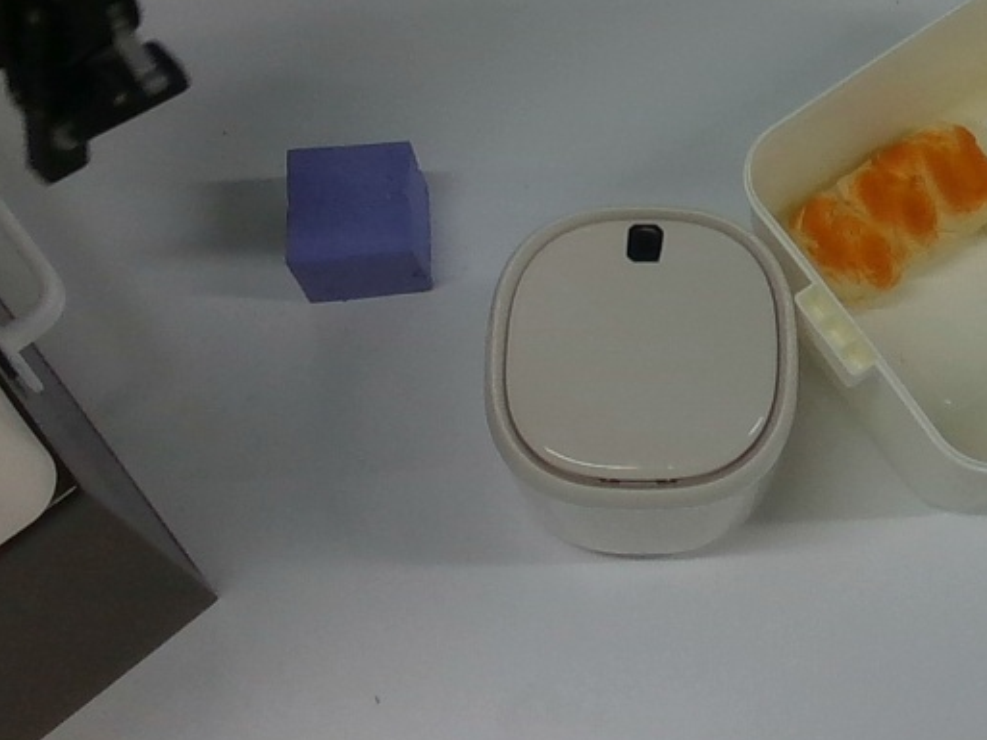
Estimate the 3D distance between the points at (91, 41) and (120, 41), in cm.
1.1
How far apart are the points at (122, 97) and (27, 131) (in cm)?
8.7
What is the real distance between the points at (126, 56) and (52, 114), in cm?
6.0
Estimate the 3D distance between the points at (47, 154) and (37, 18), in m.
0.09
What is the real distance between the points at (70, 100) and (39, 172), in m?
0.04
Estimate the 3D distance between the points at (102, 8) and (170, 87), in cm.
4.0
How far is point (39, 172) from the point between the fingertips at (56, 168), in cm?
1.4
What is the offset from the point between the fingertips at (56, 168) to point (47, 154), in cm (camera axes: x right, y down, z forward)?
0.4, -0.6, -2.0
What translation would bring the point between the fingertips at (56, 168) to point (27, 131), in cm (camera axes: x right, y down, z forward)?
-0.2, -1.5, -2.4
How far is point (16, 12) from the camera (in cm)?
66.3
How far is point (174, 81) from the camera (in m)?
0.66
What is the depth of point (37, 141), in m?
0.70
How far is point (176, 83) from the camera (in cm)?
65.6
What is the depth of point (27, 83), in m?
0.67
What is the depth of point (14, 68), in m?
0.68
